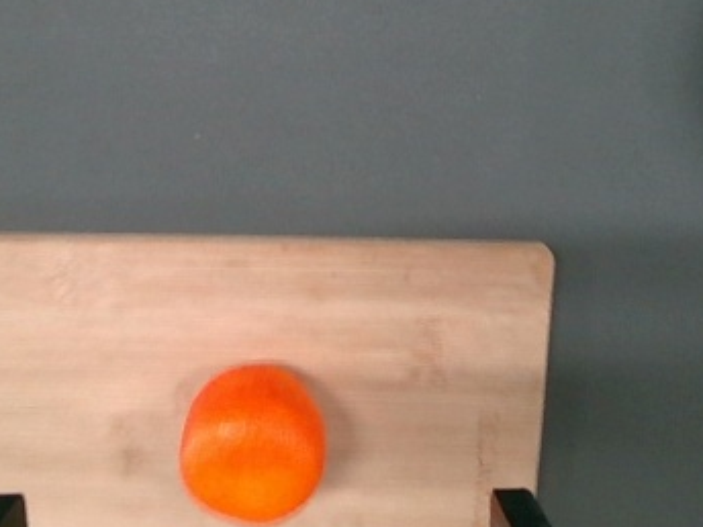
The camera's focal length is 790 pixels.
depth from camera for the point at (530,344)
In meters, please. 0.392 m
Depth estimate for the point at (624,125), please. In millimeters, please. 376 mm
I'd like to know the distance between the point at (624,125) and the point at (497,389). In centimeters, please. 14.1 cm
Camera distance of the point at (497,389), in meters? 0.399 m
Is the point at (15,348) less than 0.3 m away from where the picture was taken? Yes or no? No
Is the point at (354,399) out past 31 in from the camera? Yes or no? No
